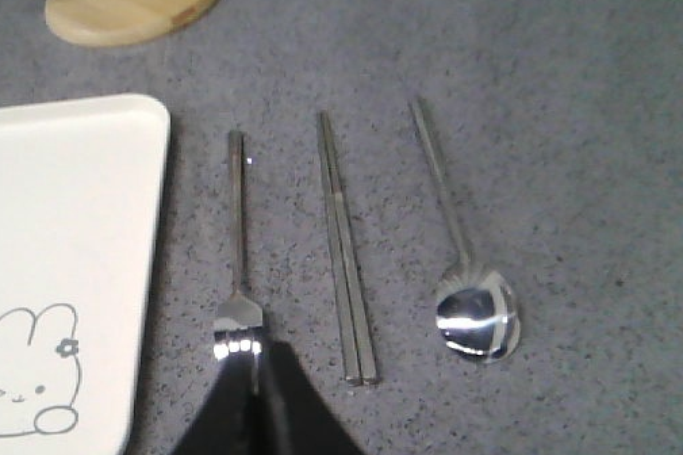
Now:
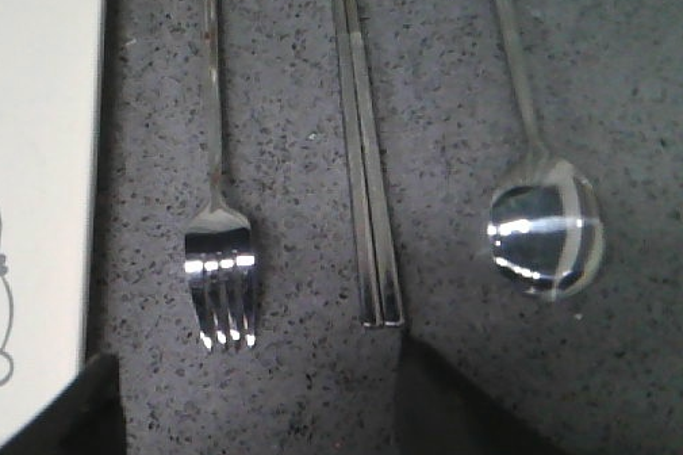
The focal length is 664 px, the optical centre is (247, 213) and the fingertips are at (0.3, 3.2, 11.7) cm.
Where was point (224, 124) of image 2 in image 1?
[245, 251]
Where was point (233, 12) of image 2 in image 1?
[252, 183]
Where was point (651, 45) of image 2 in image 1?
[545, 199]
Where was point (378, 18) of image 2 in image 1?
[353, 186]
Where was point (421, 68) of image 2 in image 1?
[385, 215]
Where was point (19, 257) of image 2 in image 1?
[88, 342]
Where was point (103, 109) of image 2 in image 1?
[157, 243]
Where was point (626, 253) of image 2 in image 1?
[539, 330]
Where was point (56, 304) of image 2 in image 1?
[113, 373]
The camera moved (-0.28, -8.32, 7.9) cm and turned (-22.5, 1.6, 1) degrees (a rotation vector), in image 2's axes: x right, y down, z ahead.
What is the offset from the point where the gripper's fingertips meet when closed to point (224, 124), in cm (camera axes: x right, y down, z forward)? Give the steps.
In image 1: (245, 251)
Lens distortion: small
With the camera's turn undone = (245, 251) rotated by (22.5, -1.6, -1) degrees = (224, -18)
Disparity in y = -18 - 124 = -142 px
Pixels from centre = -18 - 213 = -231 px
Depth = (focal length · move down - pixels from centre · move ahead) / disparity = (664 · (-8.32) - (-231) · 7.9) / (-142) = (-5524.48 - (-1824.9)) / (-142) = -3699.58 / (-142) = 26.1 cm
Right of the camera = (x - centre x) · depth / focal length = (224 - 247) · 26.1 / 664 = -0.9 cm
Down from the camera = (y - centre y) · depth / focal length = (124 - 213) · 26.1 / 664 = -3.5 cm
From the fingertips = (right, down, depth) - fingertips = (-0.9, -3.5, 26.1) - (0.3, 3.2, 11.7) = (-1.2, -6.7, 14.4) cm
Between the fingers? no
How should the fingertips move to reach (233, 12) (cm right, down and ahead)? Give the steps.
In image 1: (252, 183)
Lens distortion: small
With the camera's turn undone = (252, 183) rotated by (22.5, -1.6, -1) degrees = (230, -98)
Disparity in y = -98 - 12 = -110 px
Pixels from centre = -98 - 213 = -311 px
Depth = (focal length · move down - pixels from centre · move ahead) / disparity = (664 · (-8.32) - (-311) · 7.9) / (-110) = (-5524.48 - (-2456.9)) / (-110) = -3067.58 / (-110) = 27.9 cm
Right of the camera = (x - centre x) · depth / focal length = (233 - 247) · 27.9 / 664 = -0.6 cm
Down from the camera = (y - centre y) · depth / focal length = (12 - 213) · 27.9 / 664 = -8.4 cm
From the fingertips = (right, down, depth) - fingertips = (-0.6, -8.4, 27.9) - (0.3, 3.2, 11.7) = (-0.9, -11.6, 16.2) cm
Between the fingers? no
